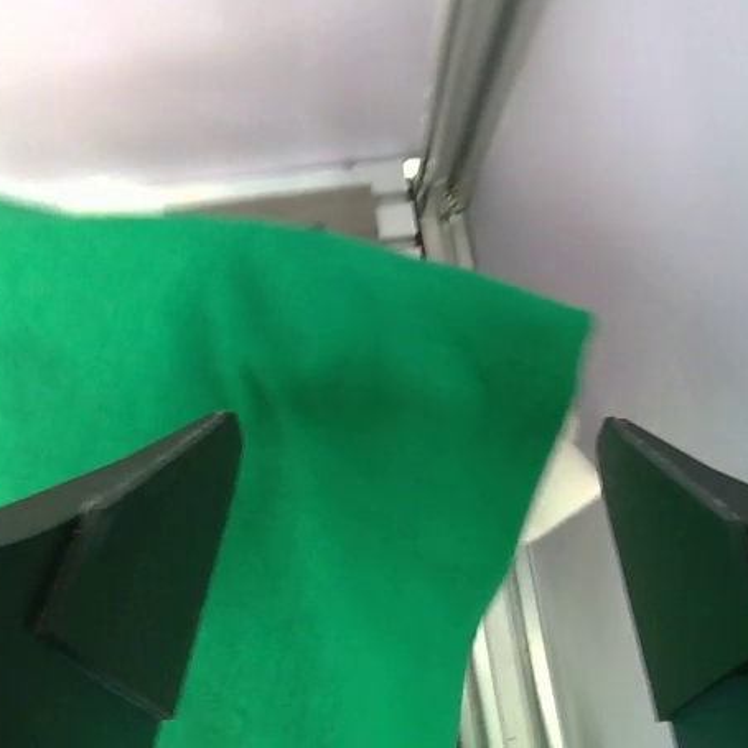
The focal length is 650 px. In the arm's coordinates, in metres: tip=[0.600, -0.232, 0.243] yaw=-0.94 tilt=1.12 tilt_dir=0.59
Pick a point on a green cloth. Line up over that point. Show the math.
Green cloth: pixel (399, 389)
Where the gripper would land: (398, 453)
Offset right in the picture ≈ 0.000 m
Offset up in the picture ≈ 0.021 m
Picture right, in the arm's axes = (cos(yaw), sin(yaw)) = (cos(-0.94), sin(-0.94)) = (0.590, -0.808)
Picture up, in the arm's axes = (-sin(yaw), cos(yaw)) = (0.808, 0.590)
Move = offset right · picture right + offset up · picture up = 0.000 · (0.590, -0.808) + 0.021 · (0.808, 0.590) = (0.017, 0.012) m
Goal = tip + move = (0.600, -0.232) + (0.017, 0.012) = (0.617, -0.220) m
Length of the move = √(0.017² + 0.012²) = 0.021 m
Lined up before the move (within 0.02 m)? 0.021 ≥ 0.02, so no
